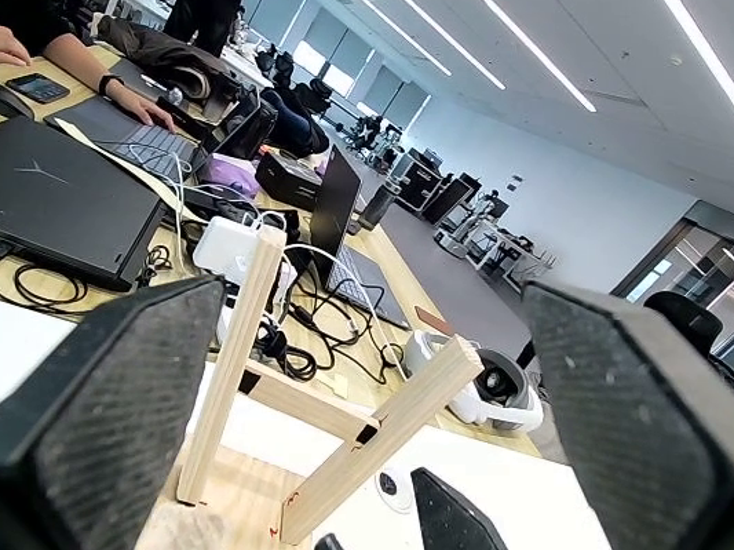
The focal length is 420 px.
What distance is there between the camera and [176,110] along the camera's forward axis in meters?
1.236

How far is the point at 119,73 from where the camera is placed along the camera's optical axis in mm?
1264

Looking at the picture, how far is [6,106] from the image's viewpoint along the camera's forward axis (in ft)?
2.253

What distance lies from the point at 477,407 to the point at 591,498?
71.6 centimetres

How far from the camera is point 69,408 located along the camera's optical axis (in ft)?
0.160

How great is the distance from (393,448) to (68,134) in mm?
797

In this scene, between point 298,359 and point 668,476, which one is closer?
point 668,476

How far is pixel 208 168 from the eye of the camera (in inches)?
37.70

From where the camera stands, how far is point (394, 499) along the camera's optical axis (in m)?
0.490

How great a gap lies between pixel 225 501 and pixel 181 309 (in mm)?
331

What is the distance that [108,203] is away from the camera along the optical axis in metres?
0.618

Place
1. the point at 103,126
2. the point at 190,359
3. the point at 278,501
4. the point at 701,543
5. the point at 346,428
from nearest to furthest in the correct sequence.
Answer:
the point at 701,543 → the point at 190,359 → the point at 346,428 → the point at 278,501 → the point at 103,126

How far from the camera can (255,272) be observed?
24.9cm

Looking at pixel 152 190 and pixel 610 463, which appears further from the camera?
pixel 152 190

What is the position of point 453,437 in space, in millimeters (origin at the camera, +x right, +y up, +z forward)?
(142, -266, 680)

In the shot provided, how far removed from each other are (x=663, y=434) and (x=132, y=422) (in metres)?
0.074

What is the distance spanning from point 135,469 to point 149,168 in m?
0.876

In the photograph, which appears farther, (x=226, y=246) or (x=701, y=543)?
(x=226, y=246)

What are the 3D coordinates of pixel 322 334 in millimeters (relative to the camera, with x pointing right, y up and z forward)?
(-76, -101, 714)

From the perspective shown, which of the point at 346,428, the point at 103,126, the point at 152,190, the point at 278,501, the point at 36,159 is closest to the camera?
the point at 346,428

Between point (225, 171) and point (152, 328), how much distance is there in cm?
98.7

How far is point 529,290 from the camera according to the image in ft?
0.297

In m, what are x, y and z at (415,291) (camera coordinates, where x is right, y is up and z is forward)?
(0.151, -0.051, 1.300)
